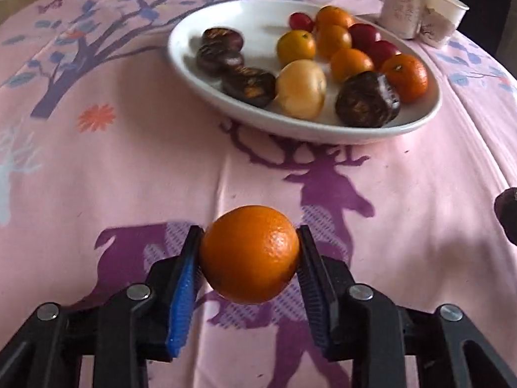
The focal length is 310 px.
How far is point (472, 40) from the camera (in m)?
1.084
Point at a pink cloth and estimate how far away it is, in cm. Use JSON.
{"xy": [65, 154], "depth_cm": 19.0}
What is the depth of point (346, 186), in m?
0.192
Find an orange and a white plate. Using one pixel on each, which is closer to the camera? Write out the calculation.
Orange: at (251, 246), depth ≈ 9.7 cm
White plate: at (261, 21), depth ≈ 33.5 cm
Compare the depths: 9.7 < 33.5
Answer: orange
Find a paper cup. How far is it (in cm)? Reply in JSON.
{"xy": [441, 17], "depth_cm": 35.2}
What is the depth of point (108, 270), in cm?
14.0
